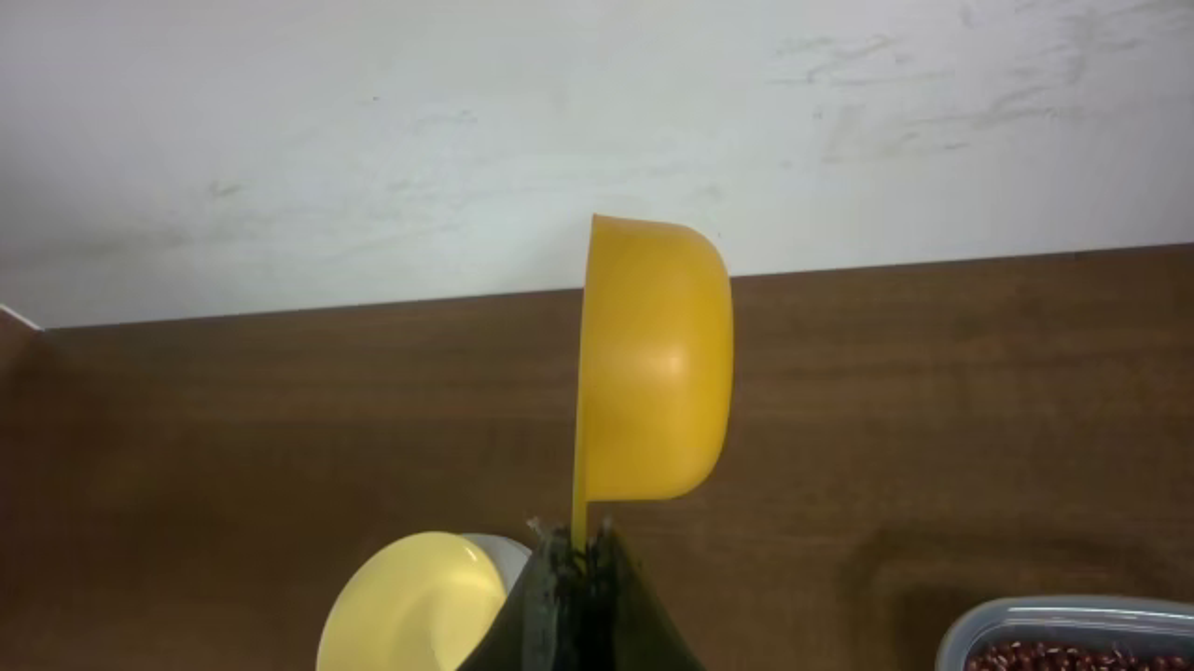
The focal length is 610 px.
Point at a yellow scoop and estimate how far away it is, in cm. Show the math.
Position in the image: (657, 323)
Edge pixels: (648, 498), (663, 224)
Span in the image = sqrt((663 - 648)^2 + (498 - 224)^2) = 274 px
True span: about 5.0 cm
Depth = focal length * true span / span in the image = 610 * 5.0 / 274 = 11.1 cm
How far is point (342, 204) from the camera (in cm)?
56.7
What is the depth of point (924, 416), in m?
0.424
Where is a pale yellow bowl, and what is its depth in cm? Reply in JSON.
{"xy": [420, 599], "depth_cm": 39.8}
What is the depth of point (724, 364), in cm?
10.7
